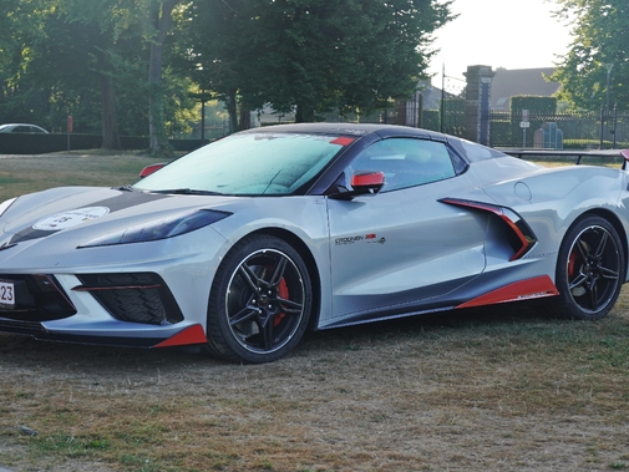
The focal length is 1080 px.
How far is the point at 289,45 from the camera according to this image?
39486mm

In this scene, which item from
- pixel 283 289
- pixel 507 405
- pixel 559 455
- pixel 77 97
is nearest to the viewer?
pixel 559 455

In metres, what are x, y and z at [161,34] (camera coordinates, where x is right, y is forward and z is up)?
(-5.66, 39.91, 7.45)

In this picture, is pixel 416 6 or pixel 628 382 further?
pixel 416 6

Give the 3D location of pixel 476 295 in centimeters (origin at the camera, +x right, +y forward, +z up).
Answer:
(105, 704, -39)

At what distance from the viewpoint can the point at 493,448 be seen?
4.31 meters

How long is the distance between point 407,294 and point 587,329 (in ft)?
4.64

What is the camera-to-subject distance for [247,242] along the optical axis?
585 centimetres

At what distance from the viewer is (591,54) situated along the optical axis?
62.8 m

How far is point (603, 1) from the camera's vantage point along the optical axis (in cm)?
6082

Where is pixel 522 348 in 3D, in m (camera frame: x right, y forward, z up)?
(1.25, 6.54, -0.67)

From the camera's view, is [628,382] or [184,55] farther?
[184,55]

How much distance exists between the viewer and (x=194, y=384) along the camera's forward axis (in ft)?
17.8

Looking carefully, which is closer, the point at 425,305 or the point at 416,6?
the point at 425,305

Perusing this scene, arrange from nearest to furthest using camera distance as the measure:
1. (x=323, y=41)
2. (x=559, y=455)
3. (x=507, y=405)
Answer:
1. (x=559, y=455)
2. (x=507, y=405)
3. (x=323, y=41)

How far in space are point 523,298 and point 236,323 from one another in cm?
230

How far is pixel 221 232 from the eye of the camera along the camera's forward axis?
5.73 metres

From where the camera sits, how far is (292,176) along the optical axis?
6.45 m

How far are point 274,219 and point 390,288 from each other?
98 cm

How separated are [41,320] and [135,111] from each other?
197ft

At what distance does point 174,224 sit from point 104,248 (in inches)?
15.5

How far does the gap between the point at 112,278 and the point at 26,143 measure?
4859 centimetres

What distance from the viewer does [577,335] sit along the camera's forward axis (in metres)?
6.98
